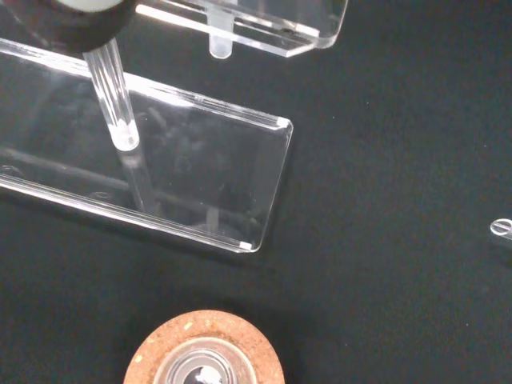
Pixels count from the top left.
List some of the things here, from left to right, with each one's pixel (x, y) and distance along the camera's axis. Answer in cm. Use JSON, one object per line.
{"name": "clear plastic tube", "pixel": [105, 65], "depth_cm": 23.4}
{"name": "clear plastic tray", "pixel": [204, 170], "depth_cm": 31.1}
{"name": "clear plastic tube", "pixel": [220, 46], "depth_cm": 21.1}
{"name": "clear plastic tray", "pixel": [285, 28], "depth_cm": 14.2}

